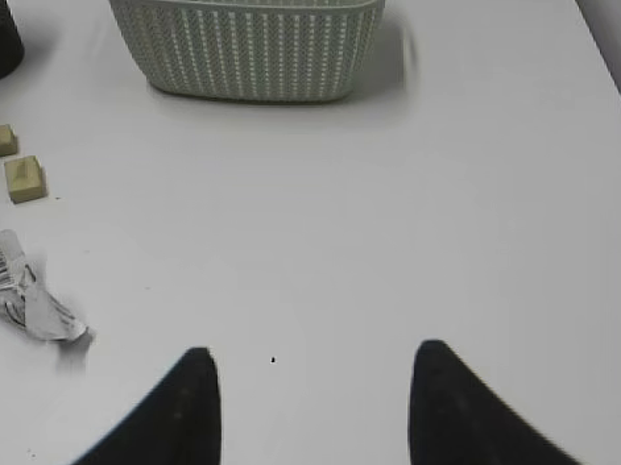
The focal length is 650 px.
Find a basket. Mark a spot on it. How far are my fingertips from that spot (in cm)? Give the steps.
Where the fingertips would meet: at (318, 393), depth: about 12.1 cm
Basket: at (230, 32), depth: about 45.0 cm
Forward = object depth - fingertip depth = 45.0 - 12.1 = 32.9 cm
Right of the fingertips: about -6.4 cm
Down from the fingertips: about -18.2 cm
Distance = sqrt(forward^2 + right^2 + down^2) = sqrt(32.9^2 + (-6.4)^2 + (-18.2)^2) = 38.1 cm
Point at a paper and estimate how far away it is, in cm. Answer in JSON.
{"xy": [19, 295], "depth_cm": 39.3}
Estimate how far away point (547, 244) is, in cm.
42.9
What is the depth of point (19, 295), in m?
0.393
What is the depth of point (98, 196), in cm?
44.7
